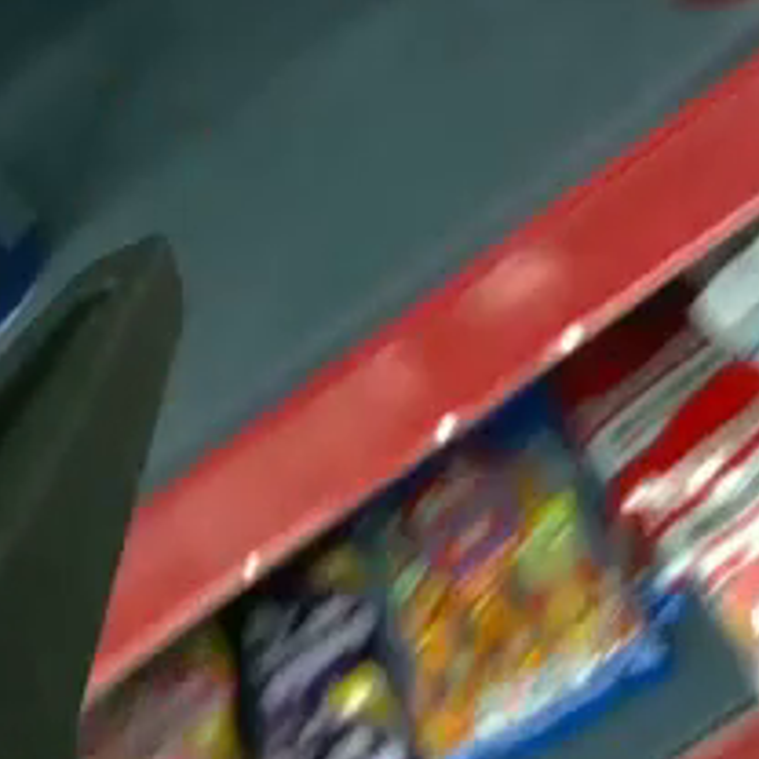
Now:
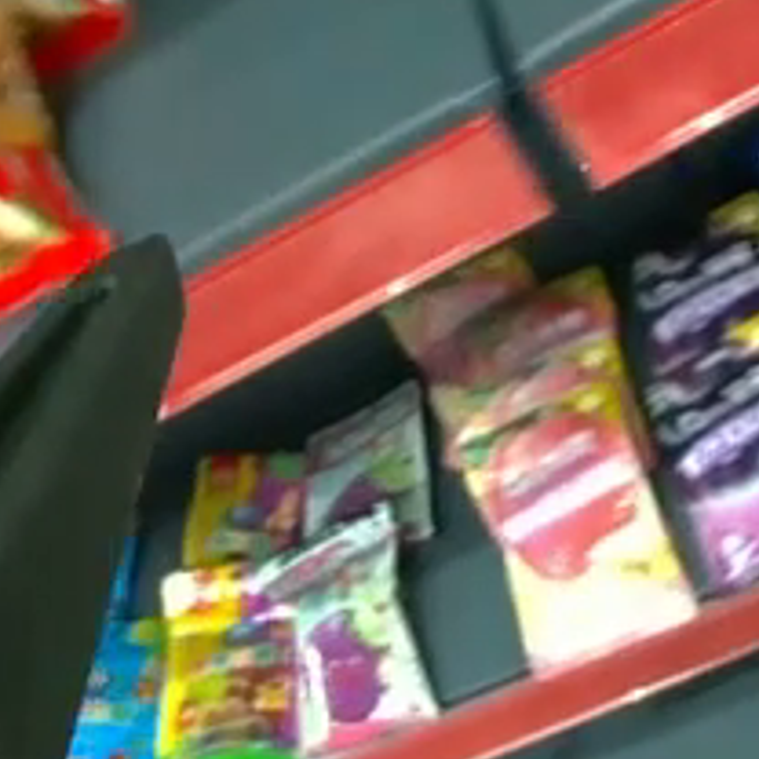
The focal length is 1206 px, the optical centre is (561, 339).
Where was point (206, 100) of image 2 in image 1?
out of view
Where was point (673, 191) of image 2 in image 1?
hidden
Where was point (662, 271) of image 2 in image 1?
[270, 633]
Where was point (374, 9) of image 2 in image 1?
out of view
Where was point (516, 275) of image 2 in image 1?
hidden
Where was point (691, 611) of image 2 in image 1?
out of view
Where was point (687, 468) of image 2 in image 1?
out of view
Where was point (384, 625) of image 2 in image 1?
out of view
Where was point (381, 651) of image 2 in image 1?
out of view
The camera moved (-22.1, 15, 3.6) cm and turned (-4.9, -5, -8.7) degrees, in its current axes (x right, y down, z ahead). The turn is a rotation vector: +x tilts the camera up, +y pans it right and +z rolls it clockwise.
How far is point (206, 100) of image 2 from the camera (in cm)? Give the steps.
In image 1: out of view, so can't triangulate
Depth by eye ≈ 46.8 cm
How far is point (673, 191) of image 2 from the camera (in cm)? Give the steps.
In image 1: hidden, so can't triangulate
Depth by eye ≈ 84.8 cm
